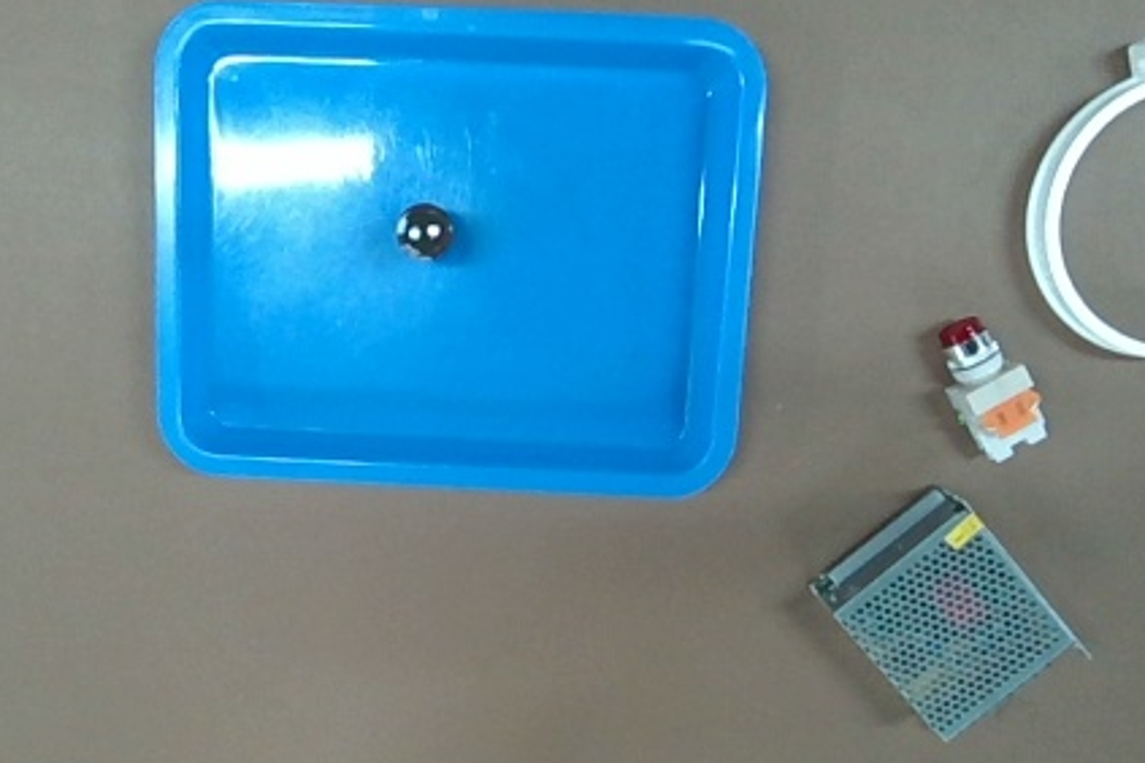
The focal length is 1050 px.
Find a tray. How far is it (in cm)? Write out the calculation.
Position in the image: (437, 25)
Edge pixels: (156, 236), (754, 261)
Span in the image = √((754 - 156)² + (261 - 236)²) = 599 px
Actual span ≈ 33.7 cm
Distance from the camera = focal length · actual span / span in the image = 1050 · 33.7 / 599 = 59.1 cm
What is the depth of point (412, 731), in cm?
67.0
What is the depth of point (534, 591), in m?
0.652
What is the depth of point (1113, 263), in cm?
61.1
